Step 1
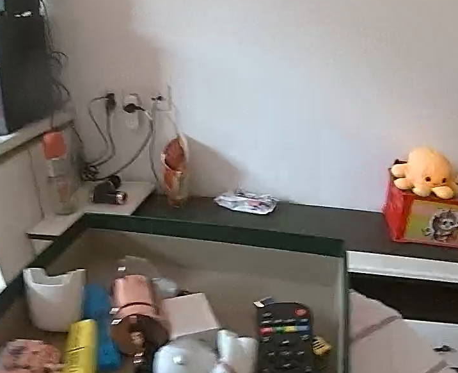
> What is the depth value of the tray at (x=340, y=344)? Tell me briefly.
26cm, roughly.
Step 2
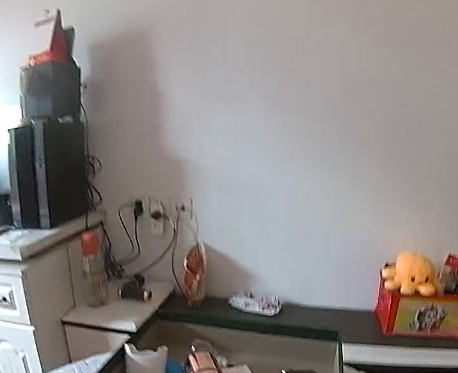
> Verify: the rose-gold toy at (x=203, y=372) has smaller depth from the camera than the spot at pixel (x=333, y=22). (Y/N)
Y
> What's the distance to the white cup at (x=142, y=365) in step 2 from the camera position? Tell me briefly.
I'd say 44cm.
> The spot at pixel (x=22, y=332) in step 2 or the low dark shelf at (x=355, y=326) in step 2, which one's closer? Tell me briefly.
The closer one is the spot at pixel (x=22, y=332) in step 2.
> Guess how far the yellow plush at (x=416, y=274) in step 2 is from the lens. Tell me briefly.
It's about 117cm away.
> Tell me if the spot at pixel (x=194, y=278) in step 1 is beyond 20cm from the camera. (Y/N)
Y
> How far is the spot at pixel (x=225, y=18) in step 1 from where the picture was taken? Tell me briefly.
I'd estimate 116cm.
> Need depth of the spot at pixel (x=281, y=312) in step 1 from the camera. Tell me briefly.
The depth is 29cm.
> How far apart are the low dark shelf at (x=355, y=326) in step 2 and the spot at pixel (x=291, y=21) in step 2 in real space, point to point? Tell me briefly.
Around 111cm.
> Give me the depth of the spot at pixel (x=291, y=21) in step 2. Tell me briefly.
Looks like 136cm.
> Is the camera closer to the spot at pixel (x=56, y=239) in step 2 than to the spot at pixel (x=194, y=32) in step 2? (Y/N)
Y
